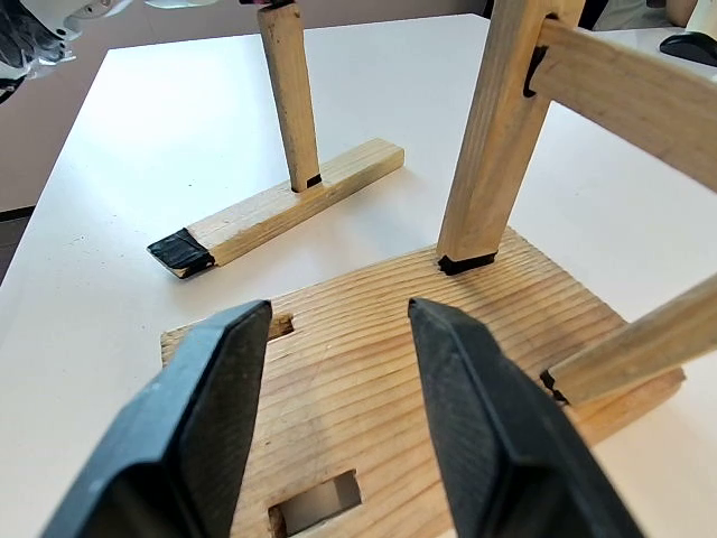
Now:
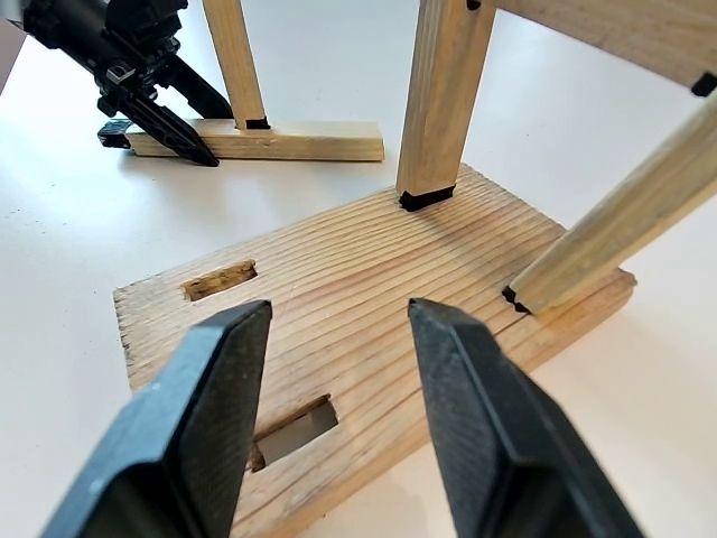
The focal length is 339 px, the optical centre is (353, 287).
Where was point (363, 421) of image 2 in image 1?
[387, 505]
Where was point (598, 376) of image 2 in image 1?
[637, 477]
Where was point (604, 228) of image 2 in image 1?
[654, 339]
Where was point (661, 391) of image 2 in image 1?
[702, 501]
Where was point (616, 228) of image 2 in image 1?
[668, 342]
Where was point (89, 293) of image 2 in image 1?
[138, 327]
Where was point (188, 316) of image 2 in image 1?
hidden
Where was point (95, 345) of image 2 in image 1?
[139, 382]
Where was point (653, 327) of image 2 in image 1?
[700, 427]
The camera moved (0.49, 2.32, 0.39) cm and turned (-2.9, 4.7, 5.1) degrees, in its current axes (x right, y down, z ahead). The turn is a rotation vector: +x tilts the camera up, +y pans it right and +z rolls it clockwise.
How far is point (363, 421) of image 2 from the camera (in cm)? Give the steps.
Same point in image 1: (387, 505)
Lens distortion: small
Corrected for the turn = (387, 505) rotated by (2.9, -4.7, -5.1) degrees = (376, 478)
Disparity in y = 478 − 421 = 57 px
Pixels from centre = 478 − 287 = 191 px
Depth = (focal length × move down − pixels from centre × move ahead) / disparity = (339 × 2.32 − 191 × 0.39) / 57 = (786.48 − 74.49) / 57 = 711.99 / 57 = 12.5 cm
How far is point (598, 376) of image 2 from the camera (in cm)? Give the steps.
Same point in image 1: (637, 477)
Lens distortion: small
Corrected for the turn = (637, 477) rotated by (2.9, -4.7, -5.1) degrees = (600, 422)
Disparity in y = 422 − 376 = 46 px
Pixels from centre = 422 − 287 = 135 px
Depth = (focal length × move down − pixels from centre × move ahead) / disparity = (339 × 2.32 − 135 × 0.39) / 46 = (786.48 − 52.65) / 46 = 733.83 / 46 = 16.0 cm
